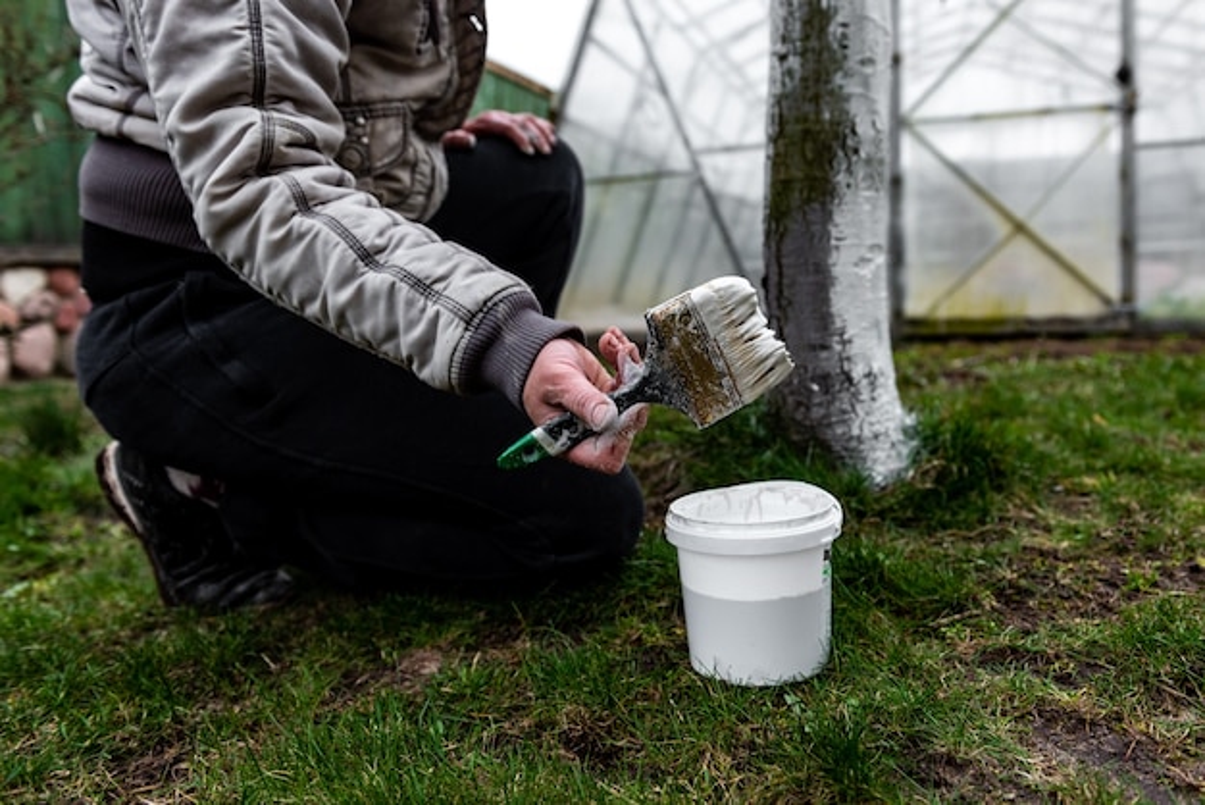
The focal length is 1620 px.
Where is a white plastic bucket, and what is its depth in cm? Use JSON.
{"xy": [757, 578], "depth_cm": 134.3}
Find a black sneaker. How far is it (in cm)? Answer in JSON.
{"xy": [185, 540], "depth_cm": 168.6}
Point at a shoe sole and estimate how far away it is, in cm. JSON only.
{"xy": [128, 511], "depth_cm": 169.1}
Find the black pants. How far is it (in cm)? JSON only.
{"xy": [351, 409], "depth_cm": 153.1}
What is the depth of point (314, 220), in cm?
128.5
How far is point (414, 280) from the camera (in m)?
1.270
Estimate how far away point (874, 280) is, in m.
1.799
